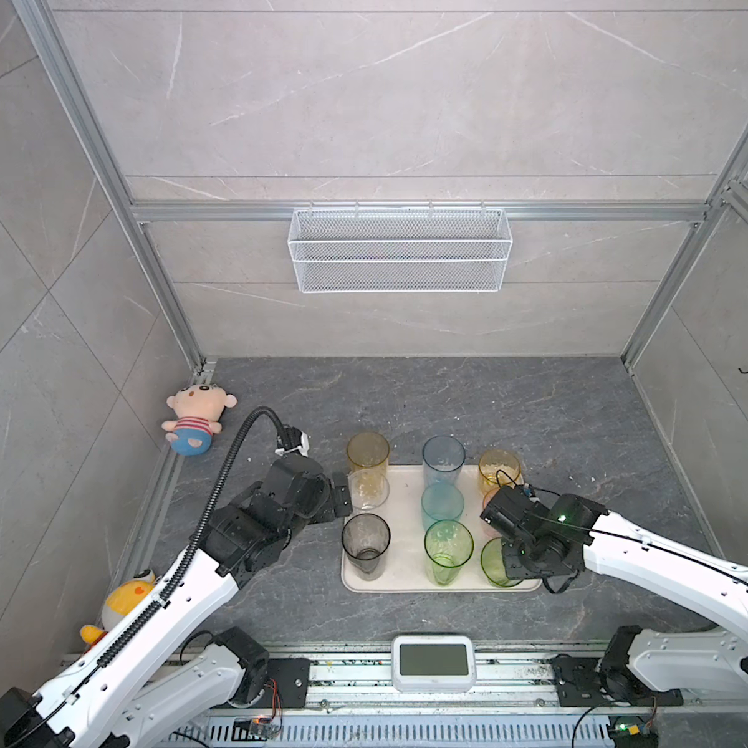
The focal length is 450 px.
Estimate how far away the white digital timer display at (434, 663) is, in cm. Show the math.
Opposite edges: (392, 663), (475, 663)
True size: about 13.5 cm
Apparent size = 475 - 392 = 83 px
Distance = focal length * true size / apparent size = 450 * 13.5 / 83 = 73.2 cm
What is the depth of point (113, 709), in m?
0.410
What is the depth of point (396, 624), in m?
0.811
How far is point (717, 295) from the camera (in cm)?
96.3
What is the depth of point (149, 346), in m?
1.038
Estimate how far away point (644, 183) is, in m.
0.916
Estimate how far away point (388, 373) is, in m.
1.208
